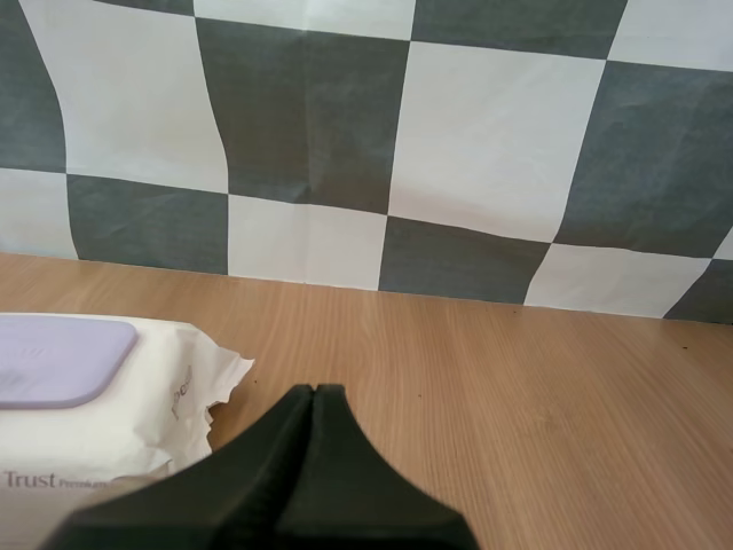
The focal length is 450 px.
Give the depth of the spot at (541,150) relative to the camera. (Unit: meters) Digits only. 0.375
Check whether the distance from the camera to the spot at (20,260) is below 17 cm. No.
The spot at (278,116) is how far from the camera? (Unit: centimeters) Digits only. 36.6
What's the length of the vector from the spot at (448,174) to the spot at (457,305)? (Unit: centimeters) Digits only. 12.8
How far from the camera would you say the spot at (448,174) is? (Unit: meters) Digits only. 0.387
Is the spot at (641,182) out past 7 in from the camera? Yes.
